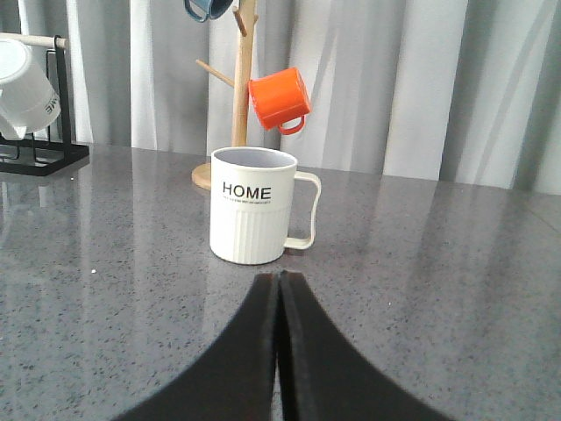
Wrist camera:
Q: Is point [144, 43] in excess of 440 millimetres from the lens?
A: yes
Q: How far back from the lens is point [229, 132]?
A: 763 millimetres
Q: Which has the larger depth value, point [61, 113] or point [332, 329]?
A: point [61, 113]
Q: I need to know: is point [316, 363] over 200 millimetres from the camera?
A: no
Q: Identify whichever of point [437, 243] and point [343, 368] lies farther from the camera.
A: point [437, 243]
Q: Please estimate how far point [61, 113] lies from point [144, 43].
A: 184 millimetres
